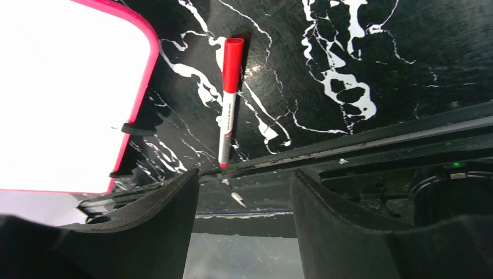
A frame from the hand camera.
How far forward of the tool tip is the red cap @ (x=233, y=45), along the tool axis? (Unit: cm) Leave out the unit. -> 6.8
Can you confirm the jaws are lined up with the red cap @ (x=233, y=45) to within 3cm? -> no
